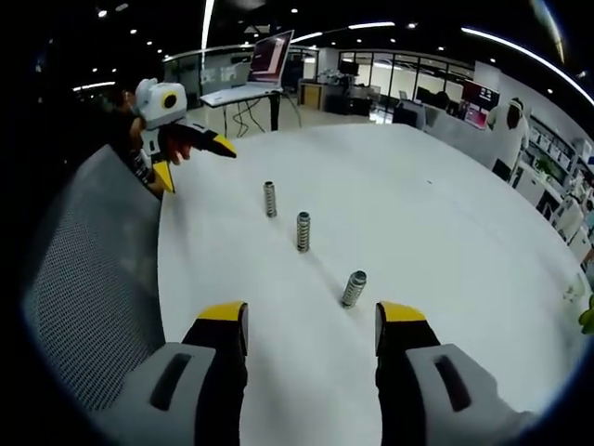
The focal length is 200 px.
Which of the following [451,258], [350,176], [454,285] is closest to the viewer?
[454,285]

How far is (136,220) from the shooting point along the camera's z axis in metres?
0.252

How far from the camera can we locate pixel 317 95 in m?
4.284

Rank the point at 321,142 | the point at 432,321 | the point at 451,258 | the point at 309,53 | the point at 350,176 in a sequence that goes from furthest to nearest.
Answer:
the point at 309,53 → the point at 321,142 → the point at 350,176 → the point at 451,258 → the point at 432,321

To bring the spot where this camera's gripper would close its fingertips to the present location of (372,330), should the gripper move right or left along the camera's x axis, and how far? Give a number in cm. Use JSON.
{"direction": "right", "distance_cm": 6.7}

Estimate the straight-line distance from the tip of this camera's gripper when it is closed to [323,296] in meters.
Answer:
0.087

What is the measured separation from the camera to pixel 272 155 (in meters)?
0.491

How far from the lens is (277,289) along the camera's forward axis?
0.699ft

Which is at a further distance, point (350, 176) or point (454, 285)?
point (350, 176)

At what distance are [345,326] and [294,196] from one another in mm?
239

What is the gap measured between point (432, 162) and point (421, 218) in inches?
14.82

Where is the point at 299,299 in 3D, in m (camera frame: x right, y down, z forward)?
(-0.006, 0.087, 0.204)

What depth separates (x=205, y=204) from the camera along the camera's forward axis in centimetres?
32.7

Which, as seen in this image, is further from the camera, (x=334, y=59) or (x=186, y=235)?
(x=334, y=59)

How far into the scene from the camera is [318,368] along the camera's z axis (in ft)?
0.478

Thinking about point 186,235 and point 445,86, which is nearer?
point 186,235

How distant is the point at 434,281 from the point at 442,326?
0.068 meters

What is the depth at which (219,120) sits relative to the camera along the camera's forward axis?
10.215 ft

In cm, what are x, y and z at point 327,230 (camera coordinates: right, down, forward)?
(3.3, 1.6, 28.9)

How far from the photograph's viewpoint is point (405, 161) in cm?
52.2

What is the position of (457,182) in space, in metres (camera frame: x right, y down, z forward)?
(0.462, -0.114, 0.457)

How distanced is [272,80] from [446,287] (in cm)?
77.6

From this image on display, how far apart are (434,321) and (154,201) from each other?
1.699ft

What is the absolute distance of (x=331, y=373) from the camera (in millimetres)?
142

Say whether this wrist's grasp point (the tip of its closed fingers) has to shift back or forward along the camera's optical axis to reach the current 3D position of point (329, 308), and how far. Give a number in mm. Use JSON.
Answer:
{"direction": "forward", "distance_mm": 71}

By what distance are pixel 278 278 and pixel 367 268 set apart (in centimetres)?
11.1

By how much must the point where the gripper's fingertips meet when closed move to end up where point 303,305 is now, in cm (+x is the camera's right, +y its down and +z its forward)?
(-0.5, 3.0, 7.3)
